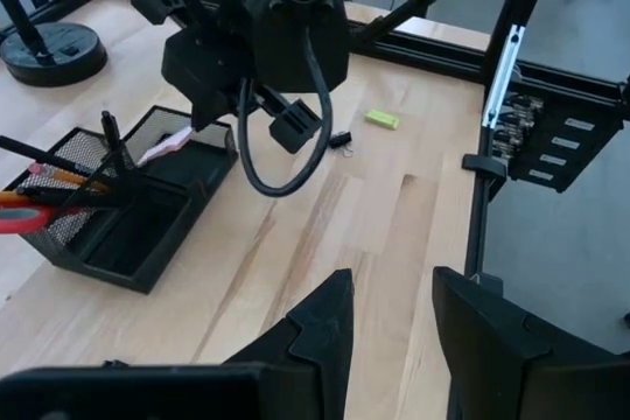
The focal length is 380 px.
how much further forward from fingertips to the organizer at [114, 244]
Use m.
0.257 m

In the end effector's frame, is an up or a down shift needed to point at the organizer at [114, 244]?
Down

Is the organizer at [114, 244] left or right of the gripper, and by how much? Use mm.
Left: 261 mm

